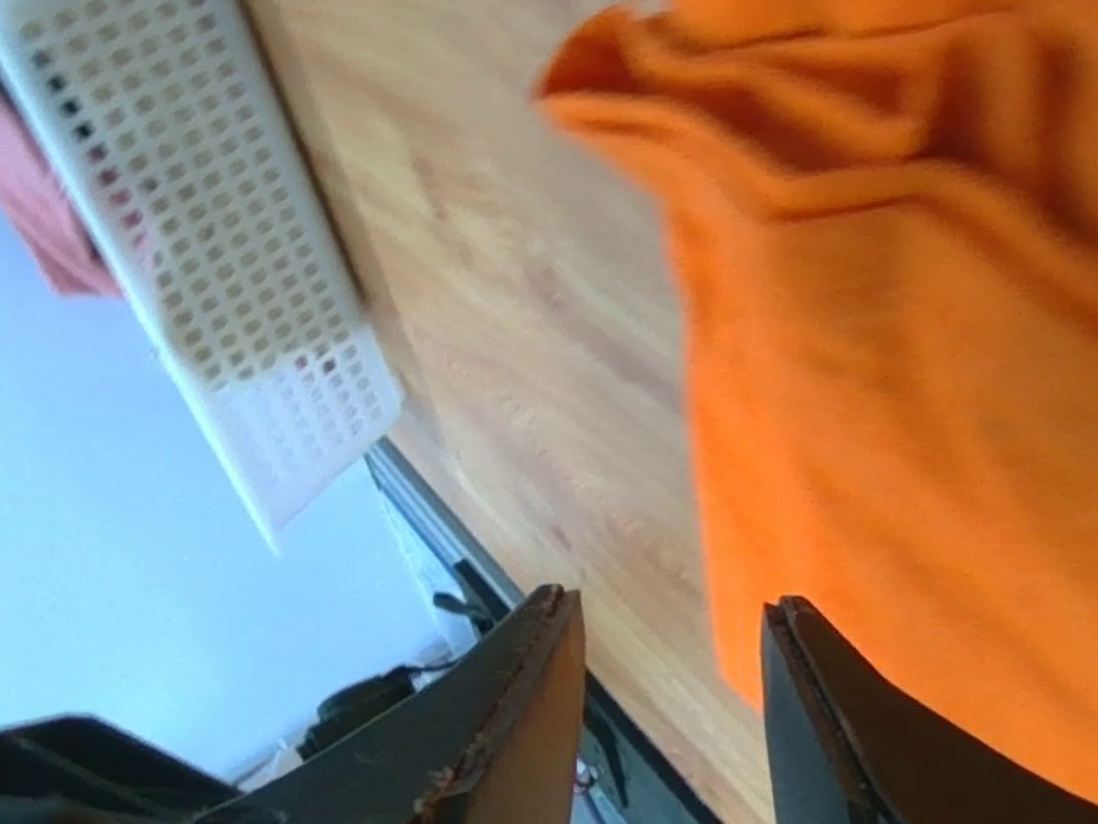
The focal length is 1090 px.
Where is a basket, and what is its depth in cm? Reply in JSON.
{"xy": [212, 202], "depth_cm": 50.6}
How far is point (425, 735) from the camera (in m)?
0.092
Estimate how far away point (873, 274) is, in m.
0.190
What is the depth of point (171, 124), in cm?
48.1
